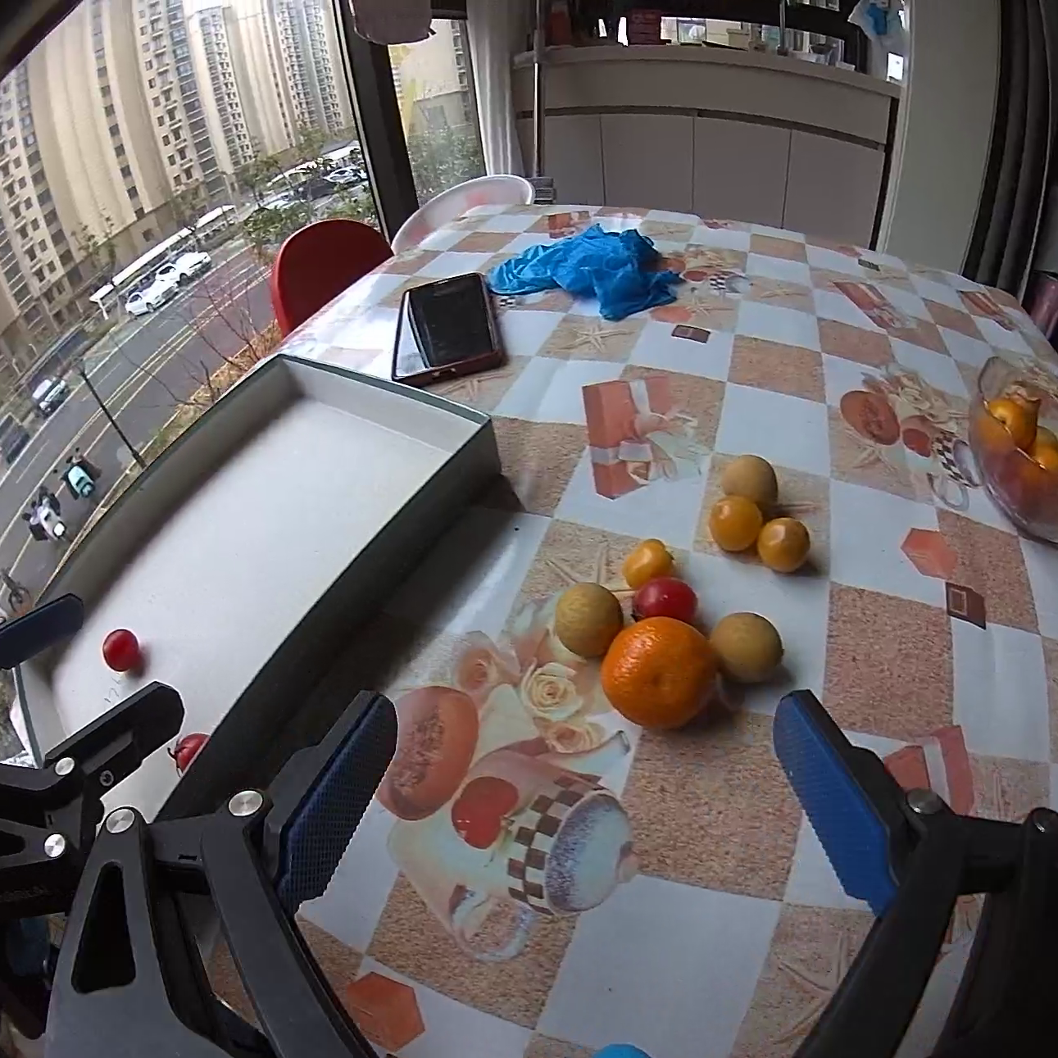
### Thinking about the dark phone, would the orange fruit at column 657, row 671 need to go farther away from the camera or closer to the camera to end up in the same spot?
farther

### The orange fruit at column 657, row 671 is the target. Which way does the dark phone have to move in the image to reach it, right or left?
right

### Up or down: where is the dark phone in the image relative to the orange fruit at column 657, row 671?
up

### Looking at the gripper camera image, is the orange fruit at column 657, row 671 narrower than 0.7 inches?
no

